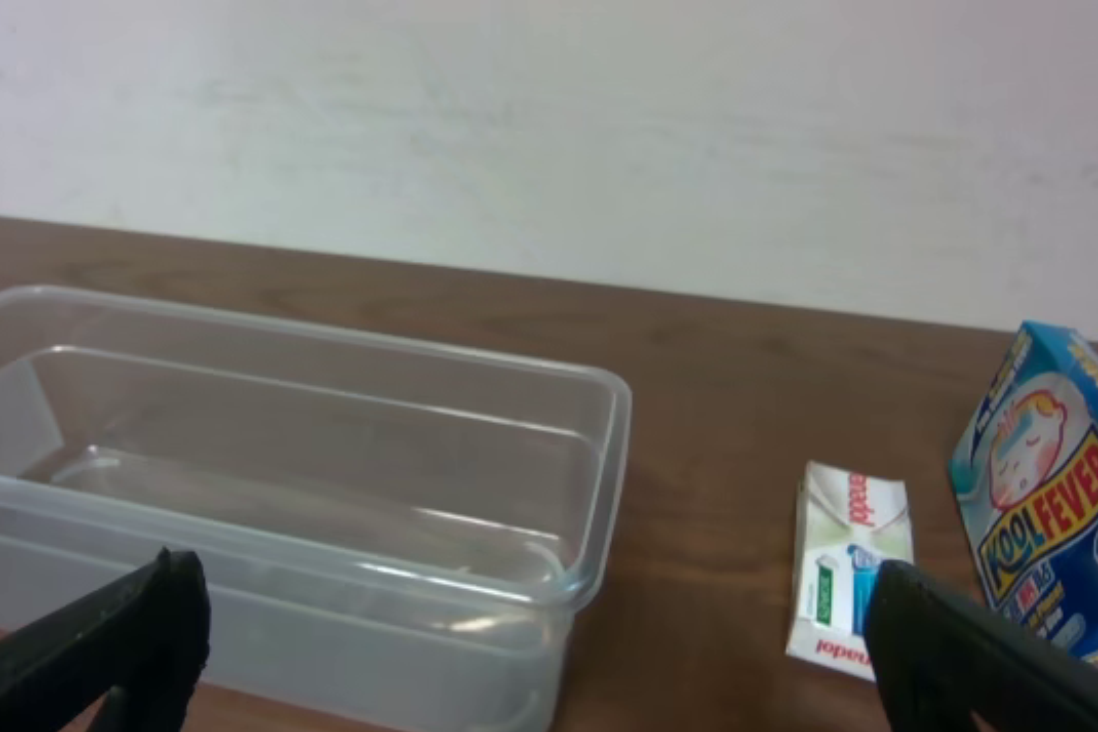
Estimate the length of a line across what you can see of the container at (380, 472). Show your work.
True size ≈ 15.9 cm
Edge pixels: (210, 682), (268, 319)
Size in pixels = √((268 − 210)² + (682 − 319)²) = 368 px
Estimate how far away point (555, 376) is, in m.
0.292
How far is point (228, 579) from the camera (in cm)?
21.7
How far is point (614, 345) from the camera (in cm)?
52.3
